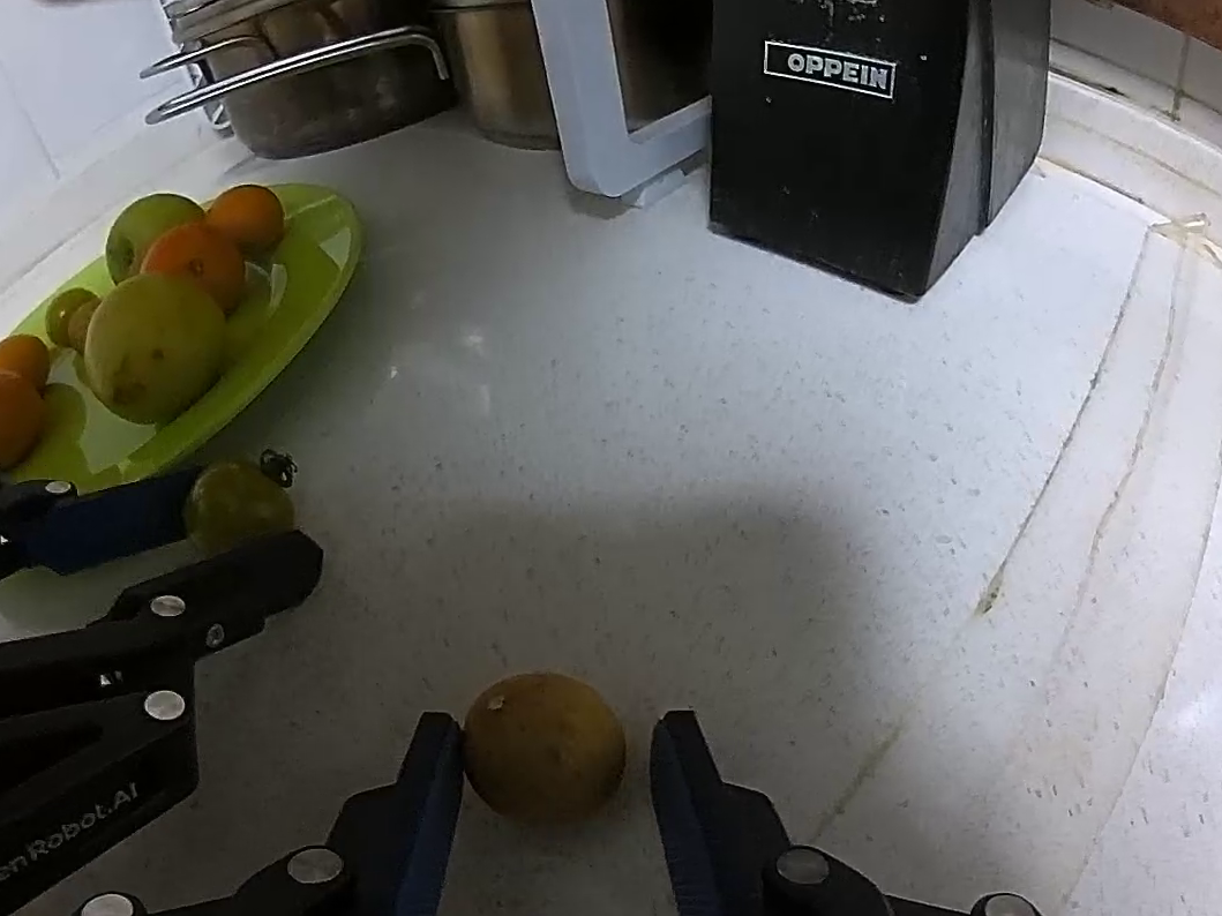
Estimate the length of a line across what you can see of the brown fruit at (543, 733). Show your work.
Actual span ≈ 2.6 cm
Edges: (540, 673), (550, 826)
Span in pixels = √((550 - 540)² + (826 - 673)²) = 153 px
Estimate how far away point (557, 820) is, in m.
0.111
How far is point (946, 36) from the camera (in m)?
0.128
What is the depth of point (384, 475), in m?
0.184
